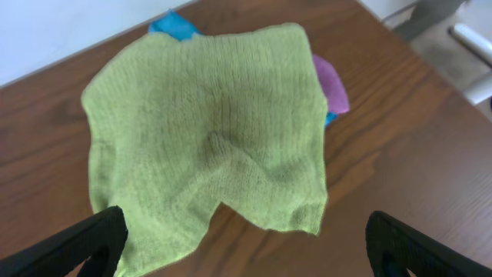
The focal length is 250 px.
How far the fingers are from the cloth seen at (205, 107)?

163 millimeters.

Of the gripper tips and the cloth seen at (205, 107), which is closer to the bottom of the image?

The gripper tips.

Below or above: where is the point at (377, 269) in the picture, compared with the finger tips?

Below.

